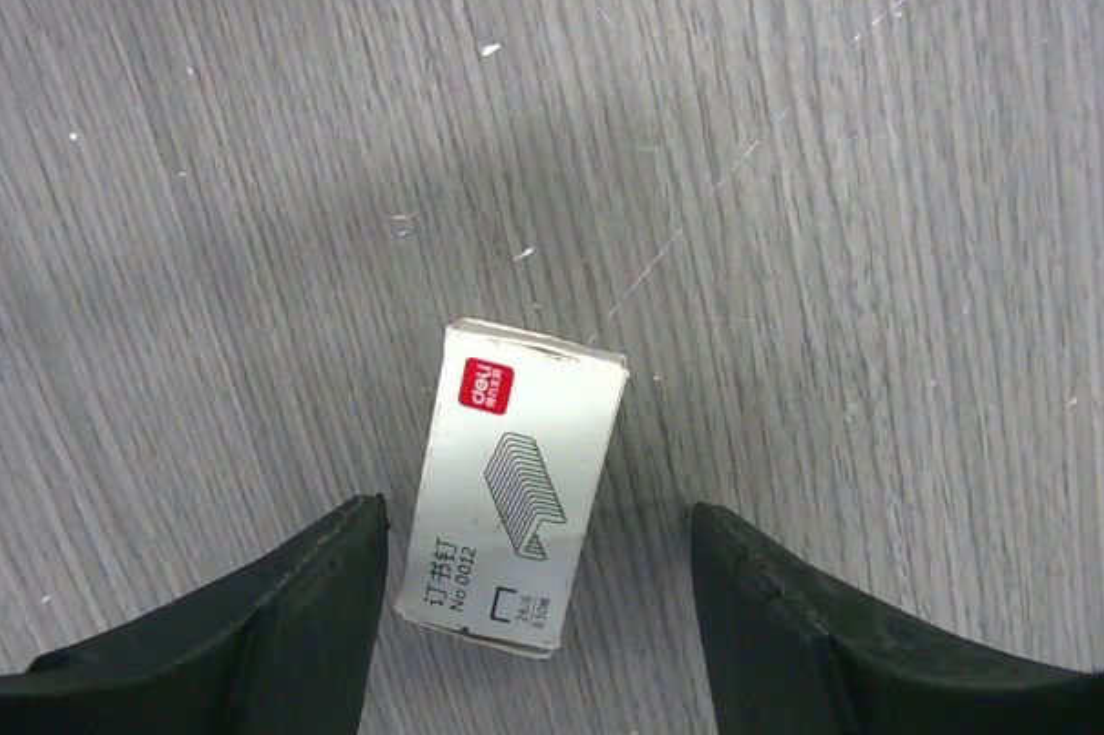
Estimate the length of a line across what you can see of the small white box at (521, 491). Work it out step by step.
Physical span ≈ 3.0 cm
Edge pixels: (424, 467), (591, 509)
Span in pixels = √((591 − 424)² + (509 − 467)²) = 172 px
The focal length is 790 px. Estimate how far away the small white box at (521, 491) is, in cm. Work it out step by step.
Depth = focal length × physical span / span in pixels = 790 × 3.0 / 172 = 13.8 cm
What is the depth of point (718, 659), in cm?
12.3
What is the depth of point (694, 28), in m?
0.130
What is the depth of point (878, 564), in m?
0.152
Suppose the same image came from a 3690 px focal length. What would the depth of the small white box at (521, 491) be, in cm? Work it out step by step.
Depth = focal length × physical span / span in pixels = 3690 × 3.0 / 172 = 64.4 cm
